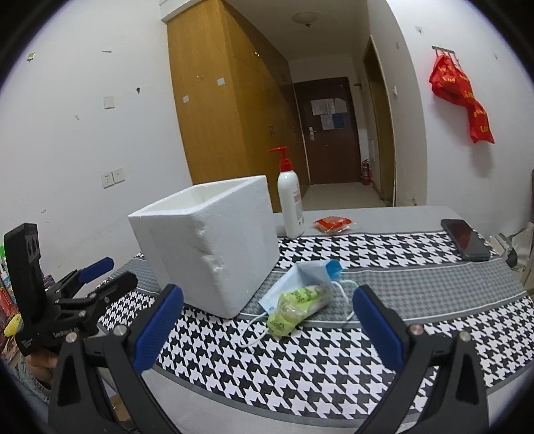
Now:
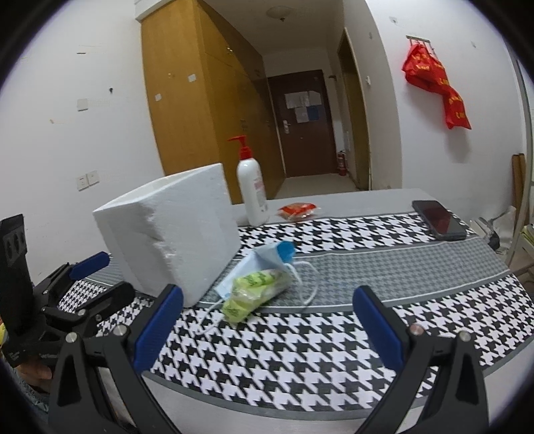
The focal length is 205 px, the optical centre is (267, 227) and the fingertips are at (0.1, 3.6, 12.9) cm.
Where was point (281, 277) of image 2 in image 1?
[325, 293]
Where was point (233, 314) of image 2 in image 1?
[279, 328]
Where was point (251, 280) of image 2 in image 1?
[298, 296]
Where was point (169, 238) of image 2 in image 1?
[218, 252]
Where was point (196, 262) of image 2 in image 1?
[240, 275]
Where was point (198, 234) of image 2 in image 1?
[244, 247]
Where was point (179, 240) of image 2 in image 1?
[227, 253]
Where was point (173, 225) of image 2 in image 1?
[222, 239]
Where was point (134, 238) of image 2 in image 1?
[181, 249]
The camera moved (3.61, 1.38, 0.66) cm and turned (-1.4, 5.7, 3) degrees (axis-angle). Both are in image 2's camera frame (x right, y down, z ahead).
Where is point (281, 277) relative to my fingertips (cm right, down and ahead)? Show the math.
In image 1: (325, 293)
Lens distortion: too large to triangulate
Depth ≈ 25.0 cm
Right of the camera = (x - centre x) · depth / focal length = (281 - 267) · 25.0 / 205 = 1.7 cm
Down from the camera = (y - centre y) · depth / focal length = (277 - 227) · 25.0 / 205 = 6.1 cm
From the fingertips = (right, down, depth) - fingertips = (1.7, 6.1, 25.0) - (0.1, 3.6, 12.9) = (1.6, 2.5, 12.1) cm
Between the fingers? no
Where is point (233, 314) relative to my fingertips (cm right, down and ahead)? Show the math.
In image 1: (279, 328)
Lens distortion: too large to triangulate
Depth ≈ 21.4 cm
Right of the camera ≈ -3.8 cm
Down from the camera ≈ 9.8 cm
From the fingertips = (right, down, depth) - fingertips = (-3.8, 9.8, 21.4) - (0.1, 3.6, 12.9) = (-3.9, 6.2, 8.5) cm
Between the fingers? no
